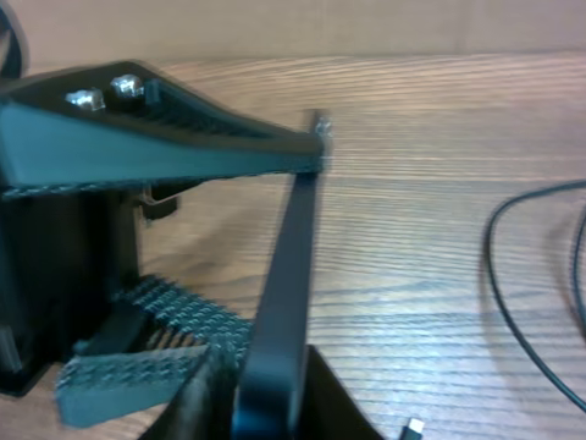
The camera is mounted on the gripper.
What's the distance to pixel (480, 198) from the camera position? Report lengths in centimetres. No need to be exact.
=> ~34 centimetres
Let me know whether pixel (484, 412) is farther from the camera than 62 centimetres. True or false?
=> false
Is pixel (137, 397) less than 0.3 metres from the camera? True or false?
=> true
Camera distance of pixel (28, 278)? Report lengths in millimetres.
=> ~109 millimetres
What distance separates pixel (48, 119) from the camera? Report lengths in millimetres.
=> ~85 millimetres
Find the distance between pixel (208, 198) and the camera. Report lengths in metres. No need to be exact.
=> ~0.38 metres
